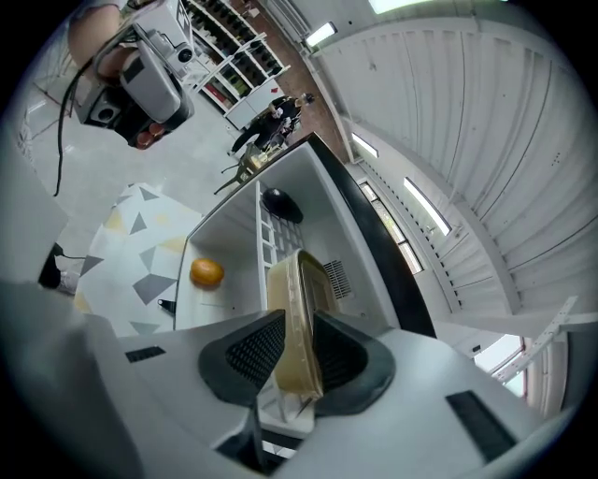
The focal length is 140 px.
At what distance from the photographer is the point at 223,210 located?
310 millimetres

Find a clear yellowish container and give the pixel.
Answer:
(296,318)

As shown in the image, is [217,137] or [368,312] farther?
[217,137]

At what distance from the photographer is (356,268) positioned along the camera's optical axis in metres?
0.29

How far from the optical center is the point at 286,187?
29.1 centimetres

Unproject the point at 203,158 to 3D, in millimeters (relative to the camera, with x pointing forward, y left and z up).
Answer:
(1576, 1329, 1097)

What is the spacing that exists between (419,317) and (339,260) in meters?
0.25

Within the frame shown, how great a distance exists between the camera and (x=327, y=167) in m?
0.17

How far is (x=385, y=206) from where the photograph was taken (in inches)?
149.73

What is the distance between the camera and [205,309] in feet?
1.04

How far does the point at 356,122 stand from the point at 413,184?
7.850ft

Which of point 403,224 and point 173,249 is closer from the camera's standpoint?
point 173,249

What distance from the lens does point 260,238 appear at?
0.19 m

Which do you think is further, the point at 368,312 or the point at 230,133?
the point at 230,133

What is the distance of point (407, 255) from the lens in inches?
123.31

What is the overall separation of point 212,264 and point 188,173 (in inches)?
64.03

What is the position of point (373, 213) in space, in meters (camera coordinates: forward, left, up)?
(0.118, -0.066, 0.022)

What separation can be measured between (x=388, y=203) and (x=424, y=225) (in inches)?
50.70
